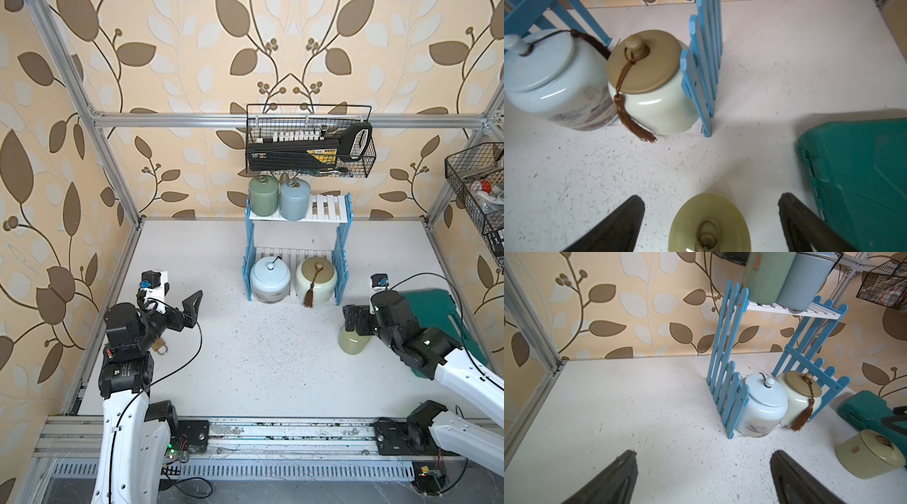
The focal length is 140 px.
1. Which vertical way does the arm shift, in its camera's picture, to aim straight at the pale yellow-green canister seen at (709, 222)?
down
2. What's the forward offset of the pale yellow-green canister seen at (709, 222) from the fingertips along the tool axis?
1.8cm
